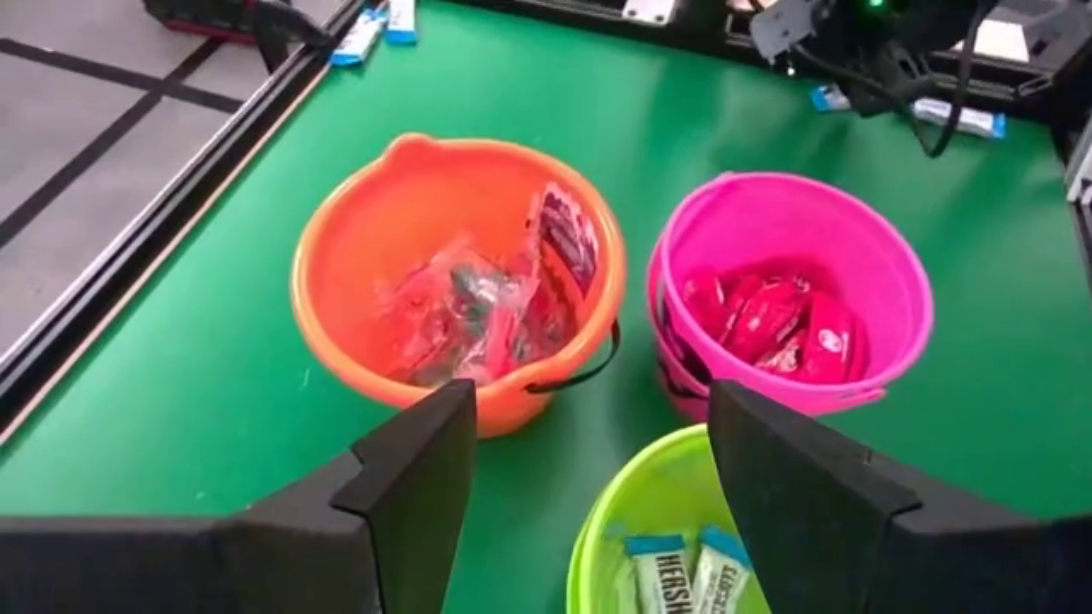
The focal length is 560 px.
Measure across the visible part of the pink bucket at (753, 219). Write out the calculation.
Real span ≈ 15.2 cm
Edge pixels: (649, 298), (931, 290)
Span in pixels = √((931 − 649)² + (298 − 290)²) = 282 px
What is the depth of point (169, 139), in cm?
175.9
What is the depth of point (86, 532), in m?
0.04
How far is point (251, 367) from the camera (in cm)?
39.3
